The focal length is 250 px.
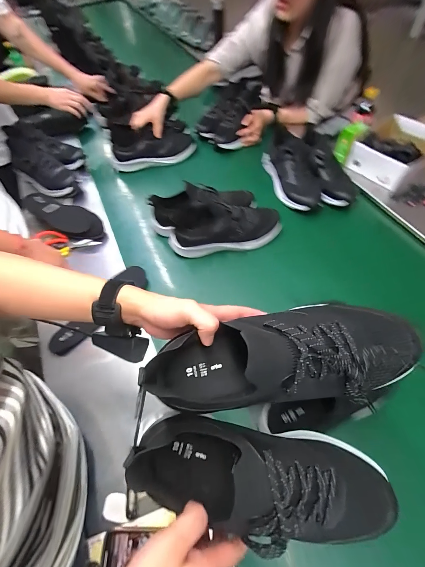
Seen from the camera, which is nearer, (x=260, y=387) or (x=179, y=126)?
(x=260, y=387)

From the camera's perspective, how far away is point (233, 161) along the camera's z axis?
1.007m

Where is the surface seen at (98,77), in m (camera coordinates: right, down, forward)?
(-0.470, -0.845, 1.047)

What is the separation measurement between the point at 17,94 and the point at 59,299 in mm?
917

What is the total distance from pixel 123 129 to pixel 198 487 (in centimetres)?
111.5

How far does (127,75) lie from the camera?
1155mm

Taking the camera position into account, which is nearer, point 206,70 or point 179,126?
point 206,70

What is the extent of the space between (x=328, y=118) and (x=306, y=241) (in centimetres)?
61.6

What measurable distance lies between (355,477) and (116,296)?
35.3cm

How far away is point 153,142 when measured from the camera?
970mm

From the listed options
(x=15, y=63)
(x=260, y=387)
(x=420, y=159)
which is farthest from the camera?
(x=15, y=63)

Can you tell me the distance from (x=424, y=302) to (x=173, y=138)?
1008 mm

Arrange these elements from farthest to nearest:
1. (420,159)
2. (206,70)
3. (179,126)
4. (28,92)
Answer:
(179,126) > (206,70) > (28,92) > (420,159)

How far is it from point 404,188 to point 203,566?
1.003m

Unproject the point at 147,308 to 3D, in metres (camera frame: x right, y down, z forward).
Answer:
(-0.071, 0.027, 0.277)

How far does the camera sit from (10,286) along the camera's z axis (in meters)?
0.287

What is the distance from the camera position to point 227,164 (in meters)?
1.008

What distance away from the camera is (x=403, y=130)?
0.811 meters

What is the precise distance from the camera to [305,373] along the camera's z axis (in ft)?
0.769

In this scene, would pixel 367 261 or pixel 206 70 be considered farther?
pixel 206 70

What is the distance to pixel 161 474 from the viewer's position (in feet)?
1.005

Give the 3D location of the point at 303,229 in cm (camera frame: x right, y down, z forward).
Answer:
(28.8, -17.0, 80.7)

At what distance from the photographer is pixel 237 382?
309 millimetres
